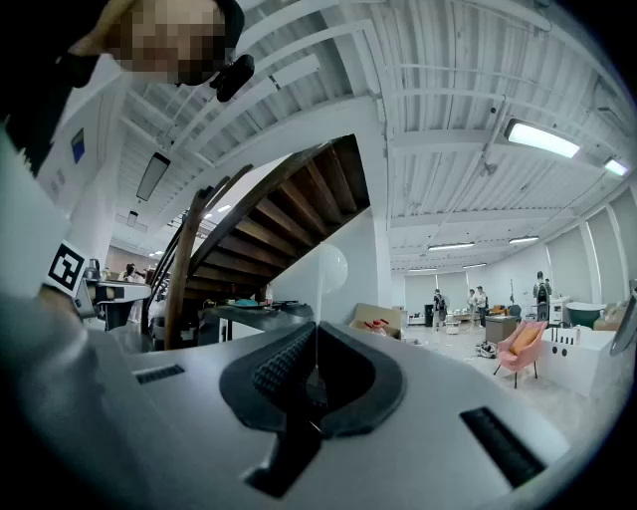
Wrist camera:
Q1. Tell me the distance from the camera to point [406, 196].
A1. 1.98 metres

Q2. is the camera less than 2 metres away from point [320, 137]
Return a boolean.
A2. true

Q3. How far apart, point to point, are point [406, 196] and point [203, 311]?
A3. 2.73 metres

Q4. Tell me which of point [388, 188] and point [404, 197] sits nearer to the lens.
A4. point [388, 188]

Q5. How far do you reckon point [399, 191] is from point [241, 277]?
A5. 2.56 metres

Q6. In terms of distance from the camera, does point [241, 277] exceed point [203, 311]? Return a boolean.
A6. true

Q7. Depth of point [399, 191] from the viewer?
A7. 1.90 metres

